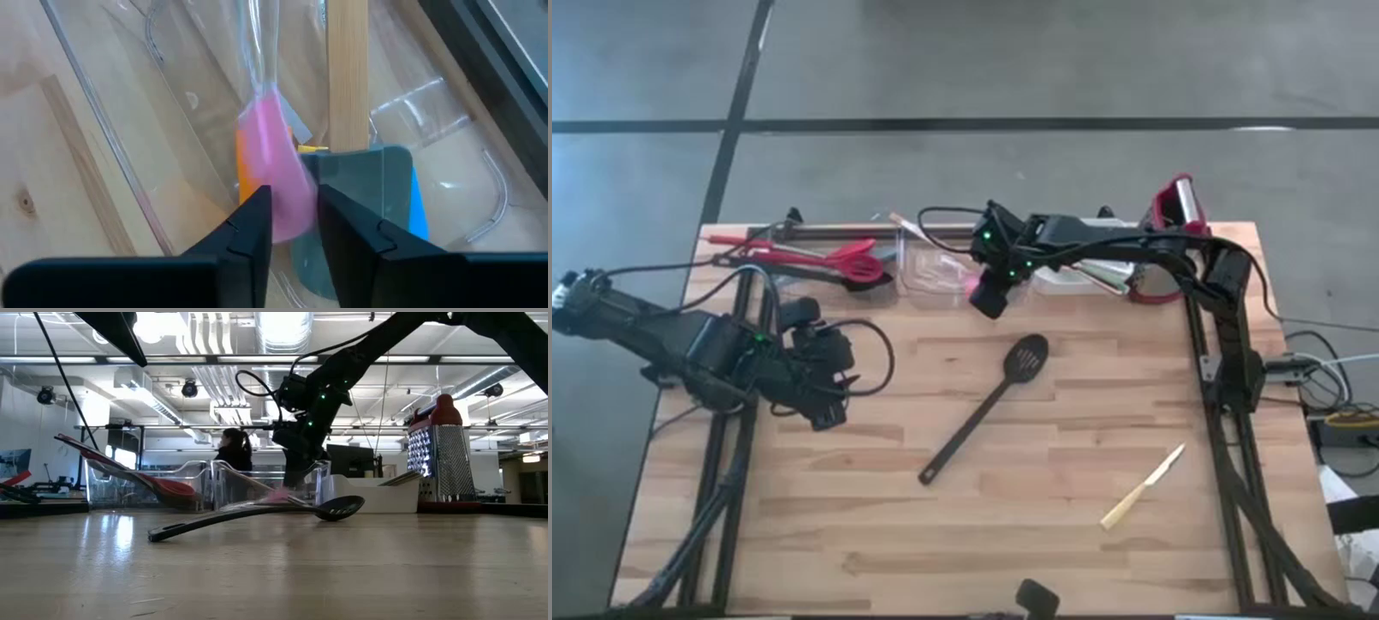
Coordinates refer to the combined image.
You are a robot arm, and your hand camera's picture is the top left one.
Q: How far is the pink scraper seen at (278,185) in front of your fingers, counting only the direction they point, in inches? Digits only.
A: 0.2
